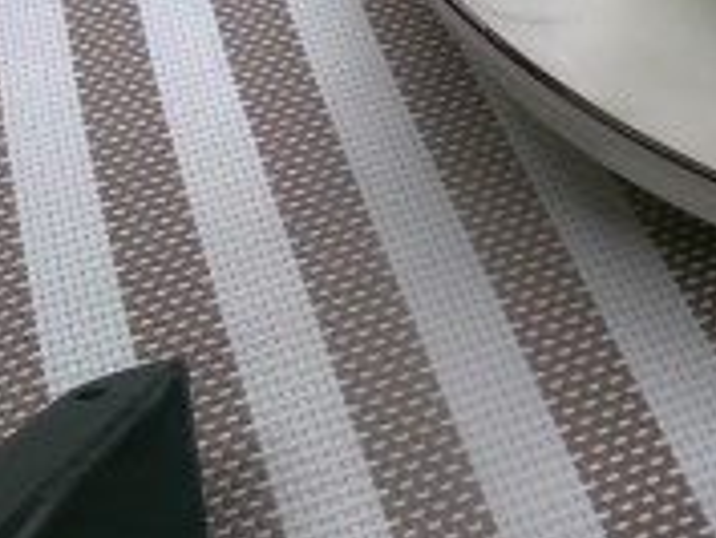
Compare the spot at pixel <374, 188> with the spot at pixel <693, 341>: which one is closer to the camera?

That's the spot at pixel <693, 341>.

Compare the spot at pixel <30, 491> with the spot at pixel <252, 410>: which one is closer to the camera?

That's the spot at pixel <30, 491>.

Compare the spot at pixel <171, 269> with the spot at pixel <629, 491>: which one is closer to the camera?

That's the spot at pixel <629, 491>.

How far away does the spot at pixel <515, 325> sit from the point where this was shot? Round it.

Approximately 11 centimeters.

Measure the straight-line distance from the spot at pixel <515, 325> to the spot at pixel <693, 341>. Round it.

Looks like 2 centimeters.

